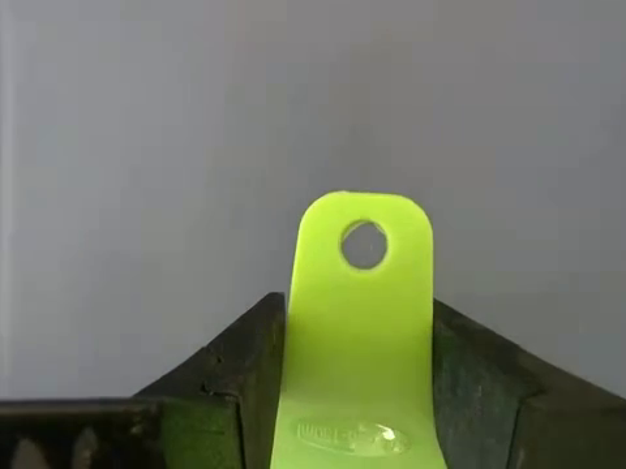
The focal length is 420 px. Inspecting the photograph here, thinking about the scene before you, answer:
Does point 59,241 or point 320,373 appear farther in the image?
point 59,241

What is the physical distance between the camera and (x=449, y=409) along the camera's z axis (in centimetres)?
8.1

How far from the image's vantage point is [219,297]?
0.176 metres

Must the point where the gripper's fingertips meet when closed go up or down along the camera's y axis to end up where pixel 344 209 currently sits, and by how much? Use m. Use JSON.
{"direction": "up", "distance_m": 0.026}

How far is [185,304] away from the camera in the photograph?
0.177 meters

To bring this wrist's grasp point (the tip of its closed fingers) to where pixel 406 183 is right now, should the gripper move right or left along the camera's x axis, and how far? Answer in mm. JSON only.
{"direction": "right", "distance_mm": 25}

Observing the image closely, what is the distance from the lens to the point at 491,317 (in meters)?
0.172

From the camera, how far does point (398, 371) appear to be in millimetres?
89

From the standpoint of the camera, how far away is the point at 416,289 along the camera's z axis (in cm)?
9.3

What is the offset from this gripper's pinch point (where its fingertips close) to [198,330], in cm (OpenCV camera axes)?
(-5.8, 2.1, 7.0)

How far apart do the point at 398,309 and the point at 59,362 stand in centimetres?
17.0

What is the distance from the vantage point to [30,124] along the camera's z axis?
160 millimetres

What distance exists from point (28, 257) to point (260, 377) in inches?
5.97

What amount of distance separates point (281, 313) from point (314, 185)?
78 millimetres

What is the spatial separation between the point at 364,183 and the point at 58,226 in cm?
12.5

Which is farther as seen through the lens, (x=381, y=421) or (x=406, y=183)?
(x=406, y=183)

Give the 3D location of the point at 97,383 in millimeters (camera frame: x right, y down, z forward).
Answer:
(-99, 68, 190)

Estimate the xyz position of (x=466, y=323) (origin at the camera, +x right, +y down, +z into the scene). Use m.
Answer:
(0.031, 0.018, 0.086)

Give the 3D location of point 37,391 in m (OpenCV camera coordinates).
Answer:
(-0.128, 0.073, 0.193)

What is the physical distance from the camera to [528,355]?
72 millimetres

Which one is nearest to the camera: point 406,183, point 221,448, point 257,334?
point 221,448

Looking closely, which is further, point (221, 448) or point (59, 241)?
point (59, 241)

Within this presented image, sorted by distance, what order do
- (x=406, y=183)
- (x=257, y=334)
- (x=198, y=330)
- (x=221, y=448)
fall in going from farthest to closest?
(x=198, y=330) → (x=406, y=183) → (x=257, y=334) → (x=221, y=448)

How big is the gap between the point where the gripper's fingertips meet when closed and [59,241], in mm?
132

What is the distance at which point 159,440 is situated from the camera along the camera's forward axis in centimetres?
3.7
